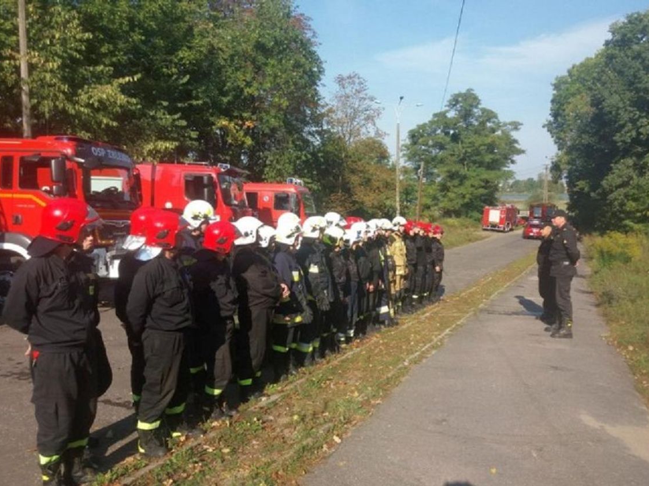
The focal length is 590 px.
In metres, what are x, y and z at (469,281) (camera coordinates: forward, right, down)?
(19.52, 4.83, 1.30)

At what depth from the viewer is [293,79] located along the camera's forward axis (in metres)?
27.7

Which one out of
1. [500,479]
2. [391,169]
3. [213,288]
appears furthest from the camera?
[391,169]

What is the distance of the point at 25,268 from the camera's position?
147 inches

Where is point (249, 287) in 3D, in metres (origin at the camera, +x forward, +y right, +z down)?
(6.03, -0.77, 0.46)

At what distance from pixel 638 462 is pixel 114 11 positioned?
58.6 ft

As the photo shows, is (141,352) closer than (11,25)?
Yes

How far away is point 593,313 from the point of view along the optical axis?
42.7 feet

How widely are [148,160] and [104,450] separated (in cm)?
1500

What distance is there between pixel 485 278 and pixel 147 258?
57.0 ft

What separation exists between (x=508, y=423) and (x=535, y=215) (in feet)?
174

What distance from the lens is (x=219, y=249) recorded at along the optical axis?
213 inches

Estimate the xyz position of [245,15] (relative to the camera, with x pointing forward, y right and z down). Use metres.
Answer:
(32.04, -4.32, -12.42)

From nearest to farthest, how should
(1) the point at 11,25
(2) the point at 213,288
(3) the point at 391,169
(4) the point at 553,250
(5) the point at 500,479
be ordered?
(5) the point at 500,479
(2) the point at 213,288
(4) the point at 553,250
(1) the point at 11,25
(3) the point at 391,169

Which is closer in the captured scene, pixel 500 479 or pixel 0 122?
pixel 500 479

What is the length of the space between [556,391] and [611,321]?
599 centimetres

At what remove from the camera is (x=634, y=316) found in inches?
451

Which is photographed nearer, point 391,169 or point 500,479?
point 500,479

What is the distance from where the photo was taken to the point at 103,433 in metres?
5.18

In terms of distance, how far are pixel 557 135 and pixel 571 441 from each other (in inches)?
2789

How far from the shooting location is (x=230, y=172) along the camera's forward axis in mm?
14881

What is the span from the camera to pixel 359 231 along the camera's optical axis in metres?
9.23

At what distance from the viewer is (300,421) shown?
556cm
